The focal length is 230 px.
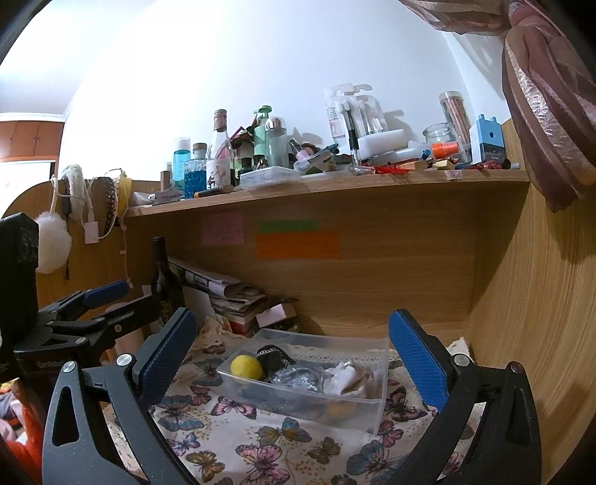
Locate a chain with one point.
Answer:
(274, 356)

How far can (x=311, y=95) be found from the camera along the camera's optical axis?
523 mm

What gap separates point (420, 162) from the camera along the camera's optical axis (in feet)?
0.74

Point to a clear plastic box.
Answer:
(376, 407)

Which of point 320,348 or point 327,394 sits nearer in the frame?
point 327,394

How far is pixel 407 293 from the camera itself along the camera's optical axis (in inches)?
16.93

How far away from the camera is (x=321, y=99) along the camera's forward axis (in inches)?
20.41

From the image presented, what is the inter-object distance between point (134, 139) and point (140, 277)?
0.65m

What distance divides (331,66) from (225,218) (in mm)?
517

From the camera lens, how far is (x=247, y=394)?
276 mm

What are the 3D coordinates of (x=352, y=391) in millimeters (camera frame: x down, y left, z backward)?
(176, -72, -231)

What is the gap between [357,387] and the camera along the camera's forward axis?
0.23 metres

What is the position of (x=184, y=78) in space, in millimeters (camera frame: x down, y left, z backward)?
(-636, 415, -632)

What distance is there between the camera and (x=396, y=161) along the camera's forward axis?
0.968 feet

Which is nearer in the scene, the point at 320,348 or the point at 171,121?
the point at 320,348

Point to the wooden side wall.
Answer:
(522, 299)

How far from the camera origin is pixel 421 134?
1.452 ft

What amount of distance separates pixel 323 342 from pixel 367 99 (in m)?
0.53

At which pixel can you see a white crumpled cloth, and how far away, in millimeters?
[345,379], 238 millimeters

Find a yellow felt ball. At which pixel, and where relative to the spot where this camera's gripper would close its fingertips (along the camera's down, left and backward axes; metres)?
[246, 366], offset (0.140, 0.069, -0.167)

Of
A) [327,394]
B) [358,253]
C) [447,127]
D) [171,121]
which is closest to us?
[327,394]

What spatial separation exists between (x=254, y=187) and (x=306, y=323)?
0.35 metres
